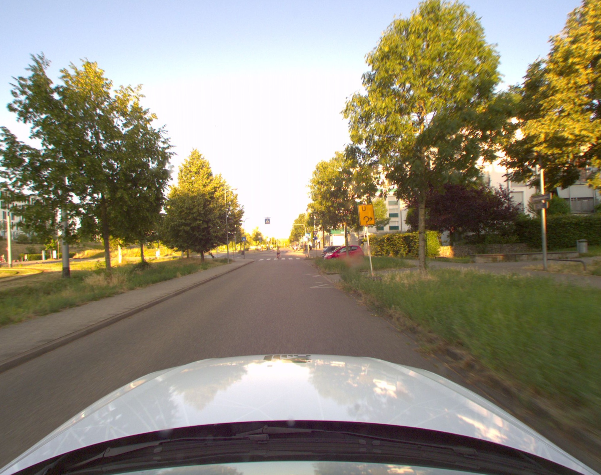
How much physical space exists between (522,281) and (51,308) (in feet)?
40.3

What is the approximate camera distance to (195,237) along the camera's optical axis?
89.2 feet

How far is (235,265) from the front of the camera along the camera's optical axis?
2416cm

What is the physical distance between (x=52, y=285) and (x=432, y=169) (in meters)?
16.5

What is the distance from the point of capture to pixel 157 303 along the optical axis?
820 cm

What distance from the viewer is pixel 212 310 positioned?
22.8 ft

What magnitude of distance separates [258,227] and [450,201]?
5624cm

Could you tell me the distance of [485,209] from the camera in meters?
23.7

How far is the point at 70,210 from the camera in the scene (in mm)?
9252

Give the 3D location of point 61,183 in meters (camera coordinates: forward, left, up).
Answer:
(9.70, 8.45, 1.88)

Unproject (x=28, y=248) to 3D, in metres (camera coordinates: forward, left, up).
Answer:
(69.18, 69.30, -2.90)

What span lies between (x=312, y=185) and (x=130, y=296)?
1461cm

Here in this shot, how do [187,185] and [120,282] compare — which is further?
[187,185]

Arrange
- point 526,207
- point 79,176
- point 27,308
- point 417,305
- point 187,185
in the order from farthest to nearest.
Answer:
point 526,207 → point 187,185 → point 79,176 → point 27,308 → point 417,305

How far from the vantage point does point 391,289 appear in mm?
7042

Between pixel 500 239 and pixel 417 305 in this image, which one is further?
pixel 500 239

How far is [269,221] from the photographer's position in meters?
43.0

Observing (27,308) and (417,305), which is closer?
(417,305)

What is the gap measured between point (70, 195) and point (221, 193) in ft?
57.0

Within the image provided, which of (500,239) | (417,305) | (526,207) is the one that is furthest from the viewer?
(526,207)

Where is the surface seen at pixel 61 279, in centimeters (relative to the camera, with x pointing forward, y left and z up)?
(1421, 1245, -216)

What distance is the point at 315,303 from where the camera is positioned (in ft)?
25.2

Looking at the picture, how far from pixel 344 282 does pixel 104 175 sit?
883cm
